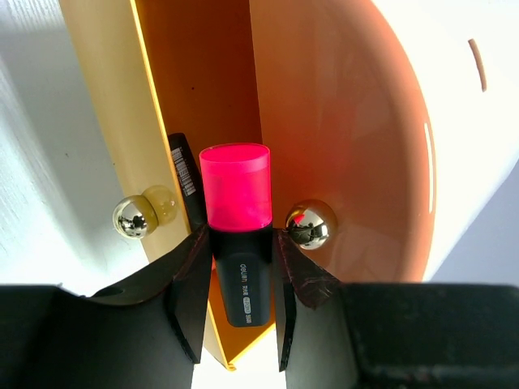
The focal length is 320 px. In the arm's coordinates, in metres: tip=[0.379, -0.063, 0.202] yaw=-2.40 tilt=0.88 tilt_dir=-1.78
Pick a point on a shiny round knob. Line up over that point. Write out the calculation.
Shiny round knob: pixel (310, 220)
Going straight down, the gripper lands at: (95, 154)
Error right in the picture: about 0.017 m
Error up in the picture: about 0.011 m, after correcting for the viewing angle (in raw pixels, the point is below the landing spot)
Picture right, in the arm's axes = (cos(yaw), sin(yaw)) = (cos(-2.40), sin(-2.40)) = (-0.737, -0.675)
Picture up, in the arm's axes = (-sin(yaw), cos(yaw)) = (0.675, -0.737)
Move = error right * picture right + error up * picture up = 0.017 * (-0.737, -0.675) + 0.011 * (0.675, -0.737) = (-0.005, -0.020) m
Goal = tip + move = (0.379, -0.063) + (-0.005, -0.020) = (0.374, -0.083) m
Length of the move = sqrt((-0.005)^2 + (-0.020)^2) = 0.021 m
Lined up to begin with (within 0.02 m)? 0.021 >= 0.02, so no
